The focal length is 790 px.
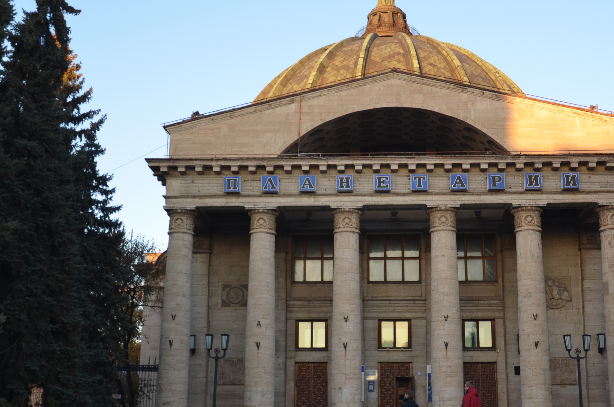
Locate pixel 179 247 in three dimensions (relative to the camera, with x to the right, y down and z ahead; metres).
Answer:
(-5.30, 1.83, 33.32)

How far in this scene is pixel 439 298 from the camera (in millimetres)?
31951

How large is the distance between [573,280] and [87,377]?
69.7ft

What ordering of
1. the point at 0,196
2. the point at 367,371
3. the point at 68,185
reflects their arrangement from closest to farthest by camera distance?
the point at 0,196 < the point at 68,185 < the point at 367,371

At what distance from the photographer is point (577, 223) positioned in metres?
35.7

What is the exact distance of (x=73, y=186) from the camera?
28939 millimetres

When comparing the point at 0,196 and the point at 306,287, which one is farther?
the point at 306,287

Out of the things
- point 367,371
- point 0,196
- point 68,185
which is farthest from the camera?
point 367,371

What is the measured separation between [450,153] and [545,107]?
488 cm

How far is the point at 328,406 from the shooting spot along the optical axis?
3508cm

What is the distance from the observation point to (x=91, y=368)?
28996 mm

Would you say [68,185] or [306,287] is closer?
[68,185]

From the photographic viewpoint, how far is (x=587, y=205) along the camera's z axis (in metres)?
33.1

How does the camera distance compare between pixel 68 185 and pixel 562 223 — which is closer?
pixel 68 185

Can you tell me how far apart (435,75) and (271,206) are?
1488 cm

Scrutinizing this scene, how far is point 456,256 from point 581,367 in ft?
23.5

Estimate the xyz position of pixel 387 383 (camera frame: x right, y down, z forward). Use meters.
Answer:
(3.64, 8.17, 35.88)

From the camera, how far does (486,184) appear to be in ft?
109

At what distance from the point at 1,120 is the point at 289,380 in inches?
744

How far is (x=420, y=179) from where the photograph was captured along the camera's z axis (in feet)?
109

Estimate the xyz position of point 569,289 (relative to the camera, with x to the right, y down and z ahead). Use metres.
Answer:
(11.75, 3.86, 35.23)

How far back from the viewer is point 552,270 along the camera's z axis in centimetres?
3554

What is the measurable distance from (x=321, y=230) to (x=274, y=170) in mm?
5163
